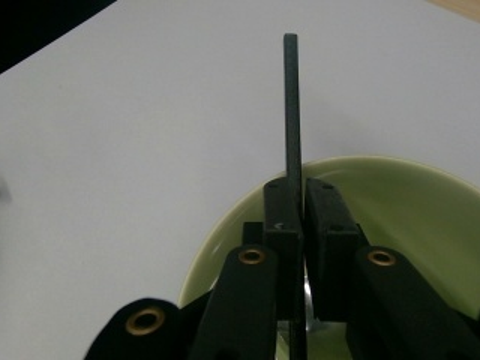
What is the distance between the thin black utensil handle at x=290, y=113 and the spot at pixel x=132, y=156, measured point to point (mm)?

roughly 162mm

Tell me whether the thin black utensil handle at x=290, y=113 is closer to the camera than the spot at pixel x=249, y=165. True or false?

true

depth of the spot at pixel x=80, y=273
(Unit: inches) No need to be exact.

roughly 8in

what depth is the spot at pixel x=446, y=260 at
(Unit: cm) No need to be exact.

roughly 12cm

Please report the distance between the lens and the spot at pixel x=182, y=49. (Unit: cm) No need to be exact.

roughly 29cm

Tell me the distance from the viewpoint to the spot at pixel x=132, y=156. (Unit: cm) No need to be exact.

roughly 24cm

